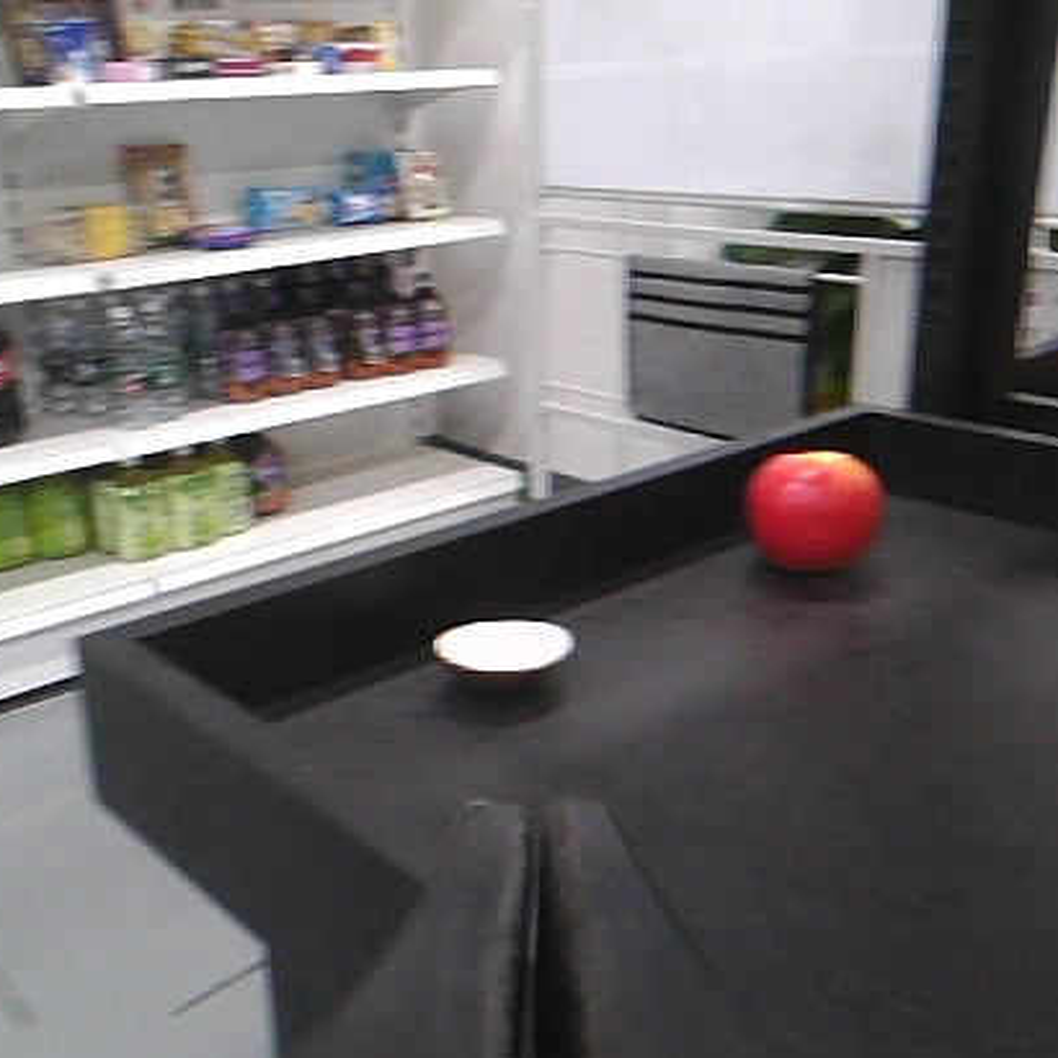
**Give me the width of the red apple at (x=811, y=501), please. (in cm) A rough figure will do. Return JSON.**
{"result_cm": 10}

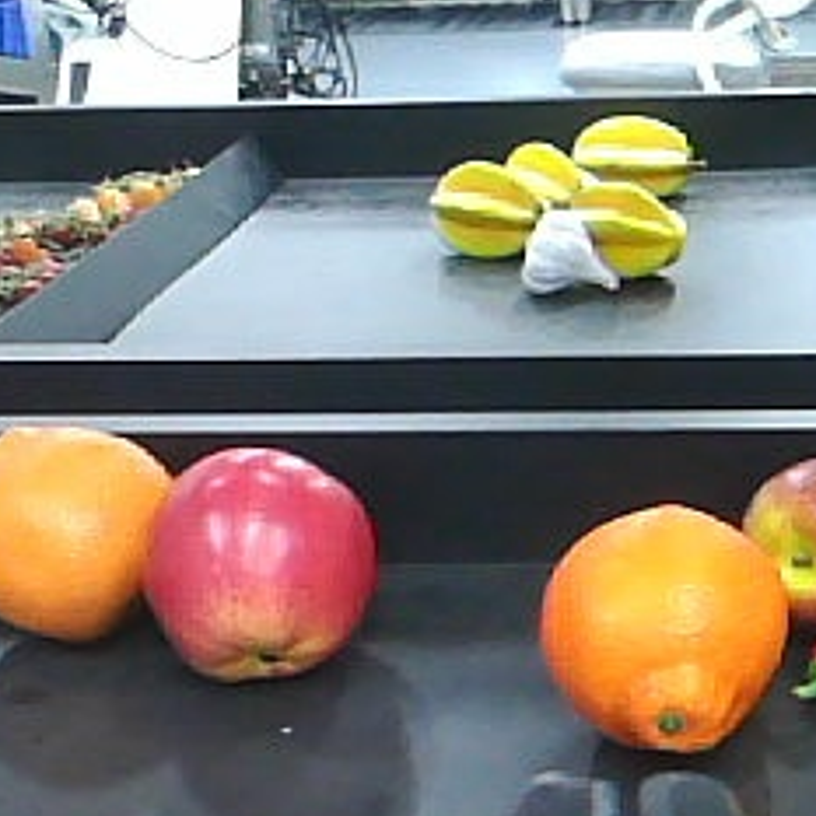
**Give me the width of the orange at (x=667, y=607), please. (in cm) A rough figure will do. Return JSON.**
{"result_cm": 9}

